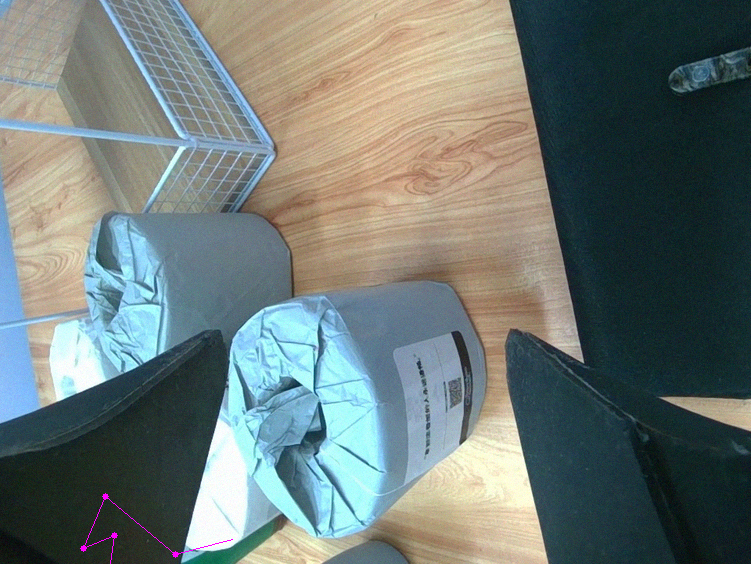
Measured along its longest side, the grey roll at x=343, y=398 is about 6in.
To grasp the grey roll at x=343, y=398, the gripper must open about 4in.
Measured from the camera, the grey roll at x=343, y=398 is 9in away.
